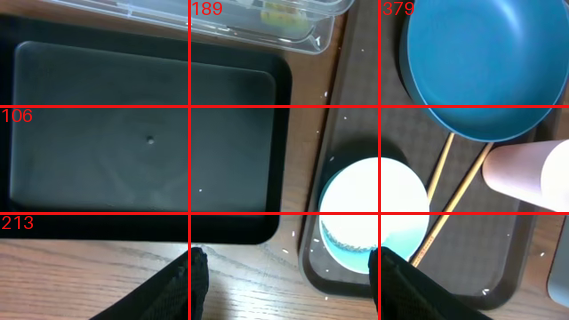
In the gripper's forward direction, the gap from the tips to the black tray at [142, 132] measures 20.4cm.
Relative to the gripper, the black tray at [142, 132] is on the left.
